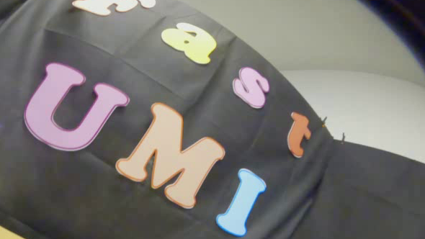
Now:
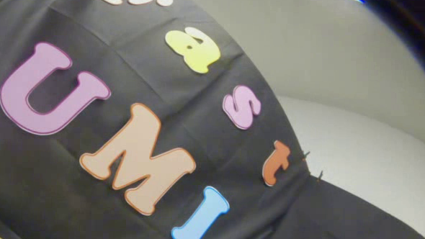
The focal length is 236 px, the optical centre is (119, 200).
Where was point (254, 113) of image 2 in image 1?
[264, 91]
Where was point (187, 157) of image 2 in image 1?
[215, 144]
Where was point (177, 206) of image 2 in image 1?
[216, 194]
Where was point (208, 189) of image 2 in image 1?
[242, 172]
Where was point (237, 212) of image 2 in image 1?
[274, 188]
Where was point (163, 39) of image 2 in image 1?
[160, 39]
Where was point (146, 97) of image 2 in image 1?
[162, 96]
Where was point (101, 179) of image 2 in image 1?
[140, 181]
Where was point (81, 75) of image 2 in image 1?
[97, 88]
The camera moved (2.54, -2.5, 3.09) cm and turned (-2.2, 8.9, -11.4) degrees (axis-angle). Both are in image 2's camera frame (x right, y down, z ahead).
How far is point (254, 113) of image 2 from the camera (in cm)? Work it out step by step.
In image 1: (264, 91)
Lens distortion: too large to triangulate
Depth by eye ≈ 94.7 cm
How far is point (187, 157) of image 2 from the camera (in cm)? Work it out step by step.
In image 1: (215, 144)
Lens distortion: too large to triangulate
Depth by eye ≈ 87.1 cm
